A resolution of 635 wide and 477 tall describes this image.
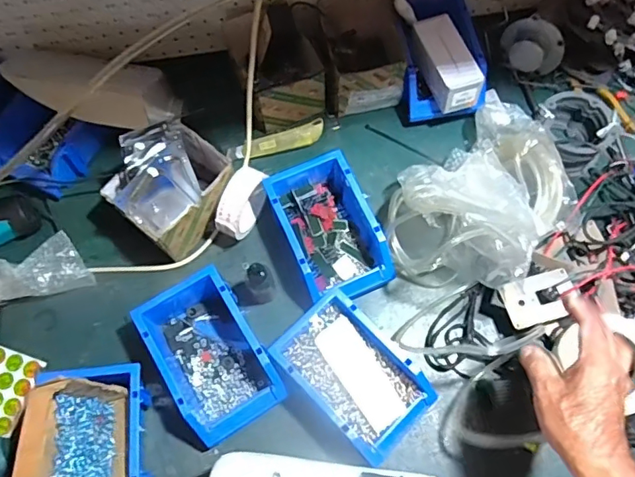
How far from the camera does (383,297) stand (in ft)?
2.283

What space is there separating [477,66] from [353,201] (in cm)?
25.1

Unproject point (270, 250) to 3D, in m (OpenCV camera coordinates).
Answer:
(-0.065, 0.017, 0.723)

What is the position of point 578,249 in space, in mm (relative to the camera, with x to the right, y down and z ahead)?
(343, 14, 677)

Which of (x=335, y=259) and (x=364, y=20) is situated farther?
(x=364, y=20)

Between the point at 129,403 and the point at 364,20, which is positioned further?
the point at 364,20

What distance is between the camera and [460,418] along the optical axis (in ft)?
2.101

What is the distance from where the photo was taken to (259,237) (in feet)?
2.391

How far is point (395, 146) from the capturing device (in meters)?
0.770

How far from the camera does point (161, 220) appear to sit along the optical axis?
0.671 meters

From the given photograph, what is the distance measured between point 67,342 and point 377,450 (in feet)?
1.381

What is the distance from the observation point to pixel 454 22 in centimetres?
74.0

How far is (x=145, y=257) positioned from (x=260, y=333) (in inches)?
7.75

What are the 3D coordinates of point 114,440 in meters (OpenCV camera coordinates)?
(-0.232, 0.231, 0.589)

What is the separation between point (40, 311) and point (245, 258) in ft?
0.914

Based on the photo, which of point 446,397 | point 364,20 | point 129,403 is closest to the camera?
point 129,403

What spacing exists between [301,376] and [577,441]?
0.295 meters

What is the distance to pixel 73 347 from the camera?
2.222ft

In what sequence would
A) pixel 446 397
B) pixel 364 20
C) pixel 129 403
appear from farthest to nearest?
pixel 364 20, pixel 446 397, pixel 129 403

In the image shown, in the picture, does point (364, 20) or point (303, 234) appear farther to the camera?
point (364, 20)

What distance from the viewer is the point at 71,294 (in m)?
0.690

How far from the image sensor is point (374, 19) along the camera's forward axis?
31.32 inches

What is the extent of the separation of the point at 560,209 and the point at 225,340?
457mm
